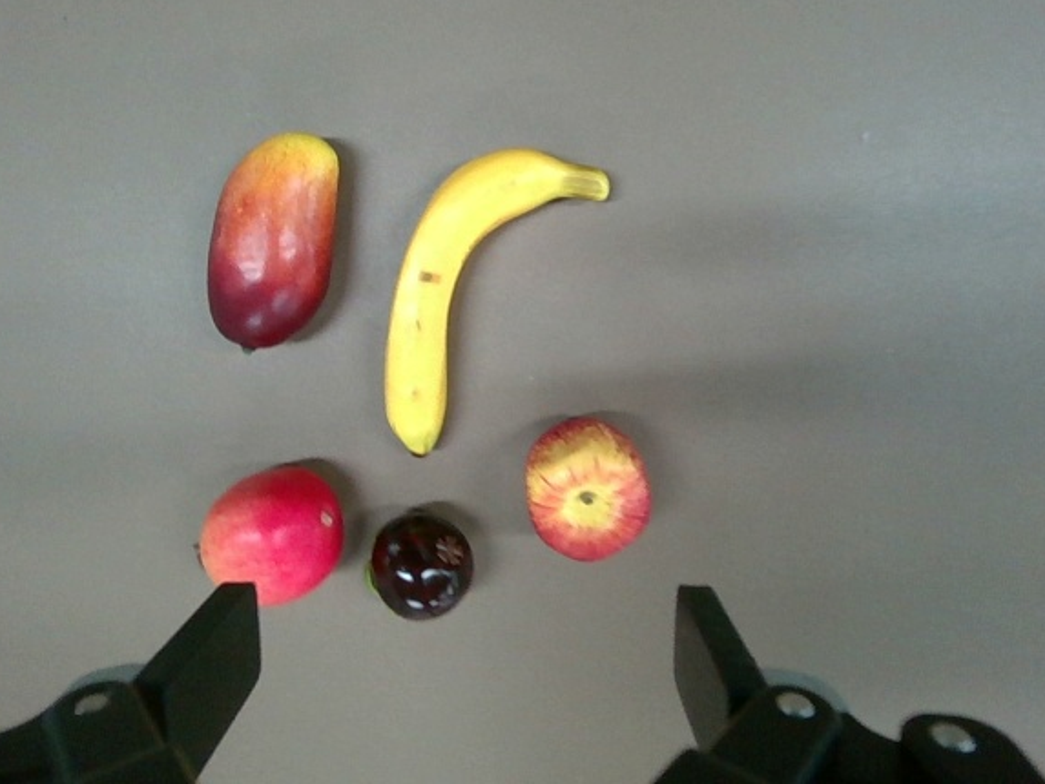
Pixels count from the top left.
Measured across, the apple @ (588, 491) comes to 6.3 cm.
